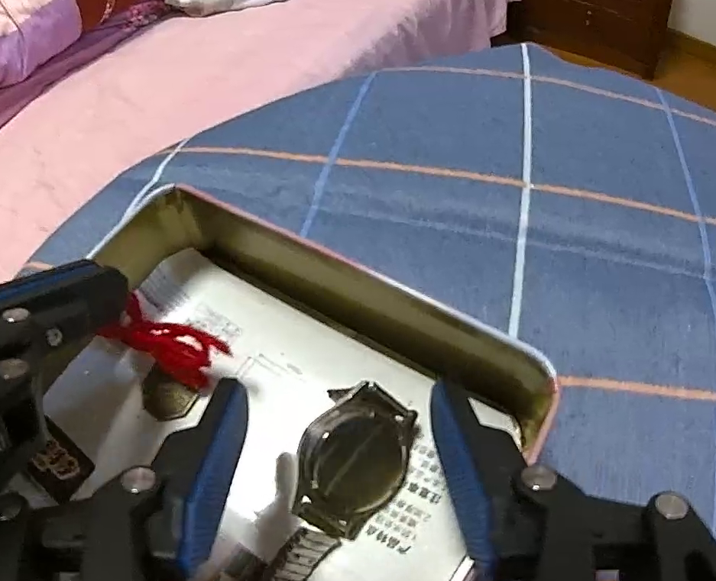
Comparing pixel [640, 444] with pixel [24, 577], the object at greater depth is pixel [640, 444].
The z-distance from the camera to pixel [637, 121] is 219 millimetres.
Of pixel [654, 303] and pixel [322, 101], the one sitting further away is pixel [322, 101].
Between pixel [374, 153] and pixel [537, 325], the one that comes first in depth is pixel [537, 325].
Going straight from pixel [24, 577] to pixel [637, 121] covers 305 millimetres.
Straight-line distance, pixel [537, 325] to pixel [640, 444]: 61 millimetres.
